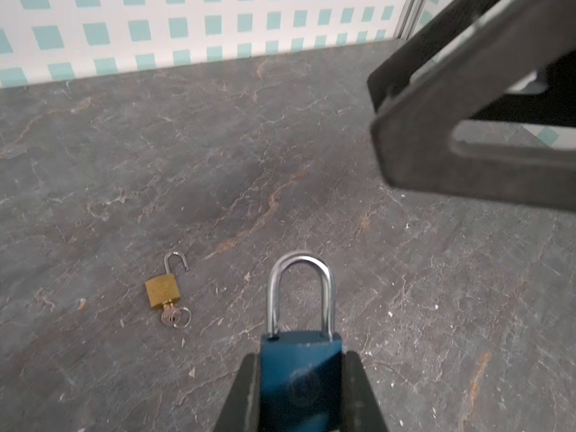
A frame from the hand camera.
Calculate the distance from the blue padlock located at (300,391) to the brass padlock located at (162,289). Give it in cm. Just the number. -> 22.7
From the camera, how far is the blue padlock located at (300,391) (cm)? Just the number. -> 9.2
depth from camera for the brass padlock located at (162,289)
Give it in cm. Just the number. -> 28.8
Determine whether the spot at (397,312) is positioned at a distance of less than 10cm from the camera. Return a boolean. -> False
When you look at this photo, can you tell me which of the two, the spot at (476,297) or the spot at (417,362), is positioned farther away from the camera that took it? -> spot at (476,297)
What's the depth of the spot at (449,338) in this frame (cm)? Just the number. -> 31.0
